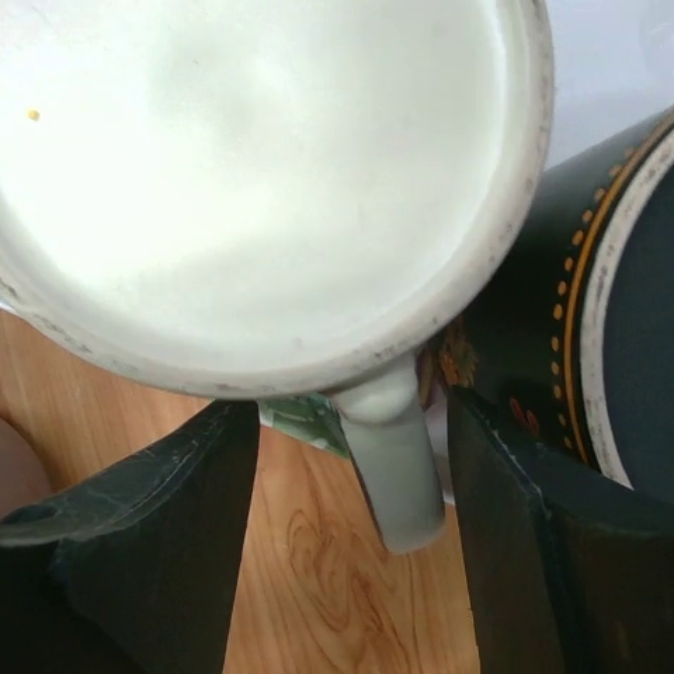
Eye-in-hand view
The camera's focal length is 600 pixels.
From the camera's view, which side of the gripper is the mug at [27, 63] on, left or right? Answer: Left.
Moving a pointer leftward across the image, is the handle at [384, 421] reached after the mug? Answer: No.
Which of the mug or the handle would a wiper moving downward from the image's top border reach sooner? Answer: The mug.
